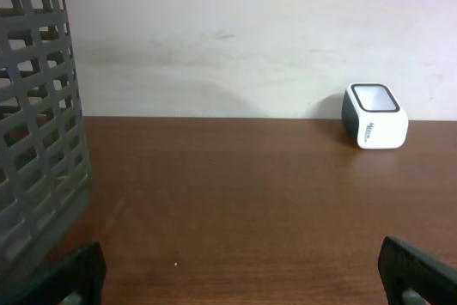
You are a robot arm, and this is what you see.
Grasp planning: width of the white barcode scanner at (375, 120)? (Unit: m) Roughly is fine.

0.12 metres

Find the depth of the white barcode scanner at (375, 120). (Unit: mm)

481 millimetres

